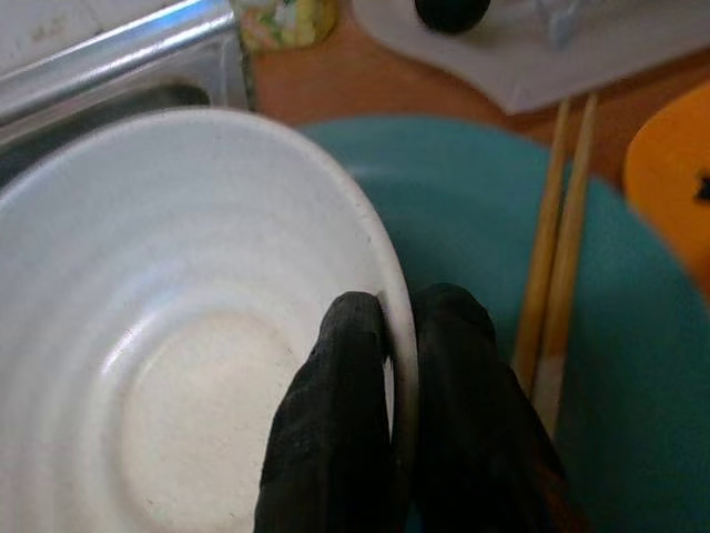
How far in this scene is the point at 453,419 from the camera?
0.202 feet

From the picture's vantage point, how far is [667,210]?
159 millimetres

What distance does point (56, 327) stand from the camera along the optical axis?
14.7cm

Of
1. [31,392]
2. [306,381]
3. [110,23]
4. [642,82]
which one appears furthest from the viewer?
[110,23]

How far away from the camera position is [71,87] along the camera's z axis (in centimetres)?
43.9

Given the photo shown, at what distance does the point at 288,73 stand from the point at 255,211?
250 millimetres

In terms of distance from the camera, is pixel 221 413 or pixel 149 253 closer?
pixel 221 413

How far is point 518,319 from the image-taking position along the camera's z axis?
0.14 metres

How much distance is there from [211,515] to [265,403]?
3.1 centimetres

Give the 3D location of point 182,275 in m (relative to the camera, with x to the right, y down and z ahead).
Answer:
(-0.059, 0.005, 0.153)

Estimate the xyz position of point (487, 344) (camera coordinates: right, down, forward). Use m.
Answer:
(0.022, 0.014, 0.073)

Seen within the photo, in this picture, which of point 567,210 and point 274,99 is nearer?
point 567,210

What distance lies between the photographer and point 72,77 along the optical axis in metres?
0.44

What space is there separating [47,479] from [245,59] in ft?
1.14

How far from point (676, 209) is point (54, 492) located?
0.22m

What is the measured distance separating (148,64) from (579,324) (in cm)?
44.5

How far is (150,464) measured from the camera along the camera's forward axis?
0.434 ft

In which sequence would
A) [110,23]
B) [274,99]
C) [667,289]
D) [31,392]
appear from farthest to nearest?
[110,23] → [274,99] → [31,392] → [667,289]

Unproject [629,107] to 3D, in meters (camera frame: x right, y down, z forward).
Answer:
(0.128, -0.071, 0.208)

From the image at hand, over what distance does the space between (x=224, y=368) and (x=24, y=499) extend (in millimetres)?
65

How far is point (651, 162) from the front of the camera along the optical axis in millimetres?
175

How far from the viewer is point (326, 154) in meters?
0.10
